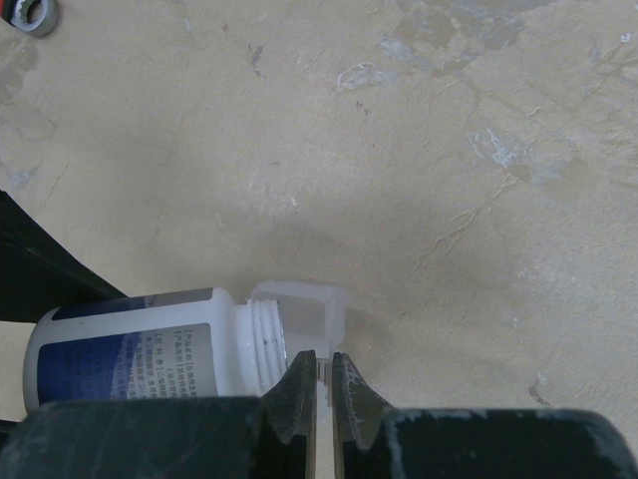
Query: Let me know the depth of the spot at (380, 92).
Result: It's about 0.222 meters away.
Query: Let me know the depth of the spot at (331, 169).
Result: It's about 0.229 meters away.
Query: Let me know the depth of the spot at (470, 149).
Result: It's about 0.206 meters away.
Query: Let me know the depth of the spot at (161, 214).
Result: It's about 0.265 meters away.
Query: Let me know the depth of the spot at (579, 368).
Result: It's about 0.187 meters away.
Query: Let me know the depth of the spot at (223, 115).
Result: It's about 0.253 meters away.
